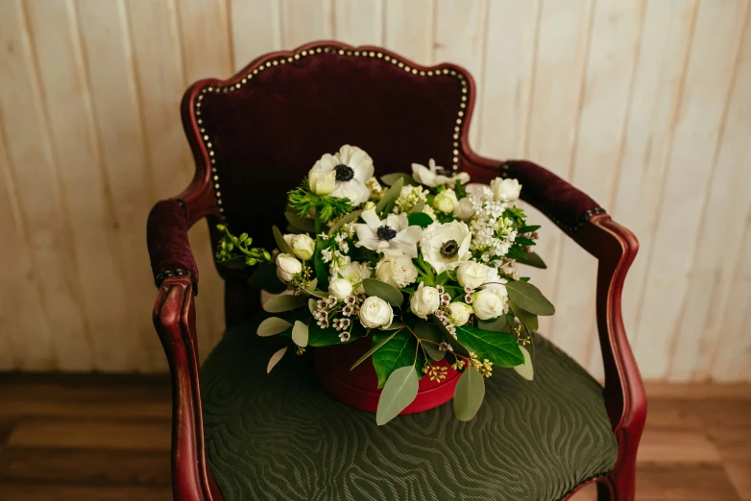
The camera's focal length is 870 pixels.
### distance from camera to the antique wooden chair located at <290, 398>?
Roughly 120.4 cm from the viewpoint.

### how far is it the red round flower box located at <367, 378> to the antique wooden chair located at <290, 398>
Somewhere around 12.9 cm.

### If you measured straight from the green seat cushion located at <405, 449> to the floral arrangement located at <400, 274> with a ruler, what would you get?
roughly 23.6 cm

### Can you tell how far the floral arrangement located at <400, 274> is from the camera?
I'd estimate 104.1 cm.

